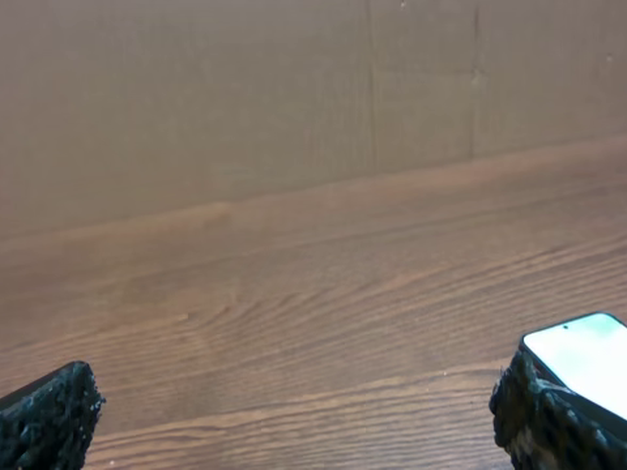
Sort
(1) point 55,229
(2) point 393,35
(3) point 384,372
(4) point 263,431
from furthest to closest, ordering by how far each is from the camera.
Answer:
(1) point 55,229, (2) point 393,35, (3) point 384,372, (4) point 263,431

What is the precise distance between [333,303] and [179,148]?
331 millimetres

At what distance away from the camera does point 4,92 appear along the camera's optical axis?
51.3cm

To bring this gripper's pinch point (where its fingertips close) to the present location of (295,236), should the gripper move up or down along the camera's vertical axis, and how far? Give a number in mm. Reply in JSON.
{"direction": "up", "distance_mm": 32}

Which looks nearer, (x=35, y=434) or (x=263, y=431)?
(x=35, y=434)

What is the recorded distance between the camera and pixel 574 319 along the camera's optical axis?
12.97 inches

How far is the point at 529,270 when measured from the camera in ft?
1.271

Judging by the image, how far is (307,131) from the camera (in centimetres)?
59.0

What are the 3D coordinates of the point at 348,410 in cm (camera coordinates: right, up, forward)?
(2.3, -11.8, 28.6)

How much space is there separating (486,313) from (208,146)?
41.2cm

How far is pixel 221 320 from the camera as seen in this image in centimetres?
38.4

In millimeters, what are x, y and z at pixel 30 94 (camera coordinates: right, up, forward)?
(-353, 175, 518)

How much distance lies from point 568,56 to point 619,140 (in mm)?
143

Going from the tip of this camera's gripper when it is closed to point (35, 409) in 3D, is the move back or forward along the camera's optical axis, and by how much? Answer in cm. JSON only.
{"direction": "back", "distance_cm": 2.1}

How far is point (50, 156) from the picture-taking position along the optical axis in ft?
1.821

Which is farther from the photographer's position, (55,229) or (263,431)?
(55,229)

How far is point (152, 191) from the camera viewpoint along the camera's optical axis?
59.7cm

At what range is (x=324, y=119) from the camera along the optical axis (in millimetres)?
585

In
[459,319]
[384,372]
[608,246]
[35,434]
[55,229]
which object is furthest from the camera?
[55,229]

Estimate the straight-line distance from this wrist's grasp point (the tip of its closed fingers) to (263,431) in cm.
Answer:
21.0

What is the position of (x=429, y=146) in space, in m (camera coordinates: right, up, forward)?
(0.169, 0.129, 0.624)

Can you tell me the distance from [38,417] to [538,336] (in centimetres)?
32.2

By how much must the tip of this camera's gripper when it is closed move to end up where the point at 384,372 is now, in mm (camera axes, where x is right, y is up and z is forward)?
(55, -66, 214)

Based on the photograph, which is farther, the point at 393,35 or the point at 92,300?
the point at 393,35

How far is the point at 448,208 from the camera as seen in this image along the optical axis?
50.8 cm

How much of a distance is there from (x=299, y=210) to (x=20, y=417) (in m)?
0.488

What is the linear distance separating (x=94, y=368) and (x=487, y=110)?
22.94 inches
